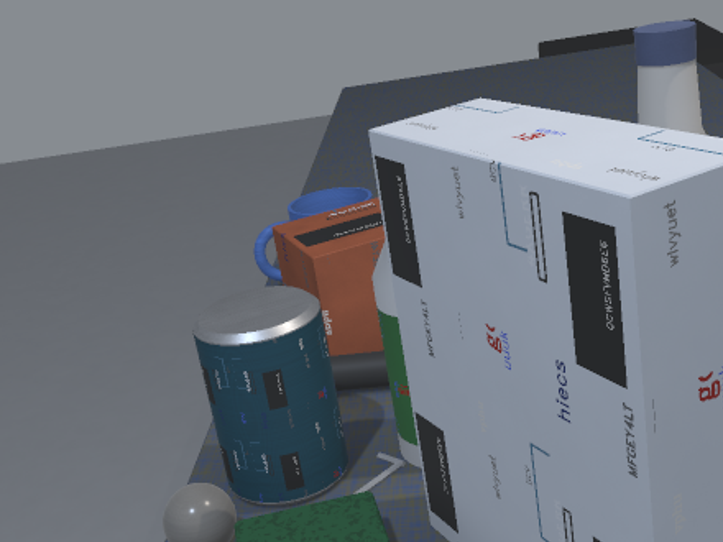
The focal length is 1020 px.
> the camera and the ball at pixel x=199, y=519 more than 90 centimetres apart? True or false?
false
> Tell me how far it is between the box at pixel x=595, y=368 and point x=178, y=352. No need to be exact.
approximately 238 centimetres
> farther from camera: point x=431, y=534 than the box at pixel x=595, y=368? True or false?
true
